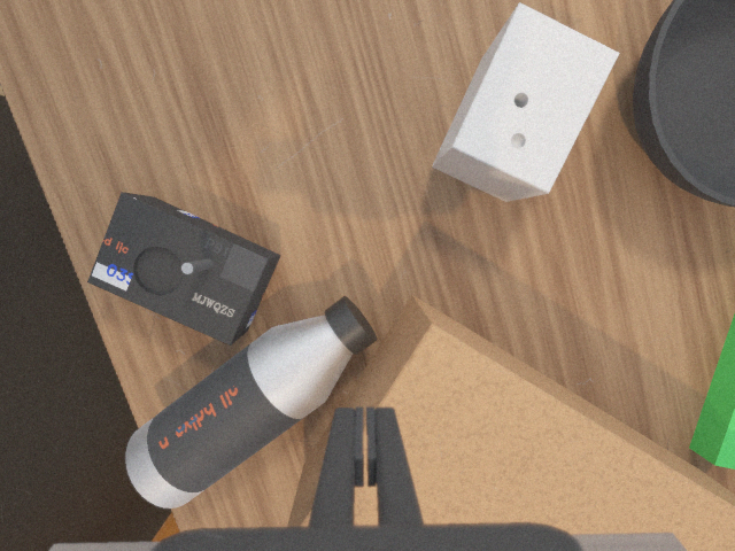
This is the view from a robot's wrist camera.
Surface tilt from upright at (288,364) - 61°
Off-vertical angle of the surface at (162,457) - 72°
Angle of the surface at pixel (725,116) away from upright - 90°
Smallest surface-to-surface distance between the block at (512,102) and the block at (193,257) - 0.10 m
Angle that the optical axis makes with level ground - 83°
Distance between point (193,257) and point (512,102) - 0.17 m
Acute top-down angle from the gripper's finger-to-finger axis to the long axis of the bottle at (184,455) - 37°
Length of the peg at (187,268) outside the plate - 0.02 m
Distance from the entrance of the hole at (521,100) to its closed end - 0.01 m
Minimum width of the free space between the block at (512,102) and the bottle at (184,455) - 0.09 m
